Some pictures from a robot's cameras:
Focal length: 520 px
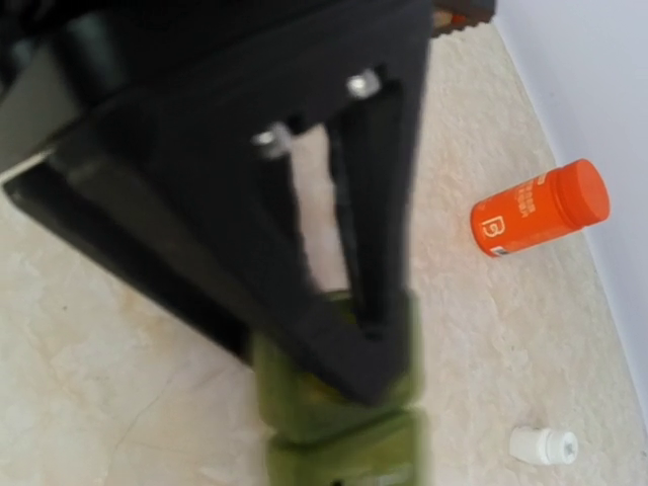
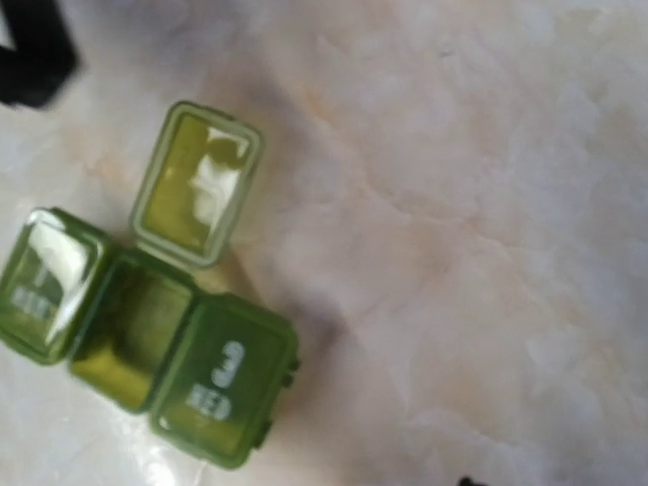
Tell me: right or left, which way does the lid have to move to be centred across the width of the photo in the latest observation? right
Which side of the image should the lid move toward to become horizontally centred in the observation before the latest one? left
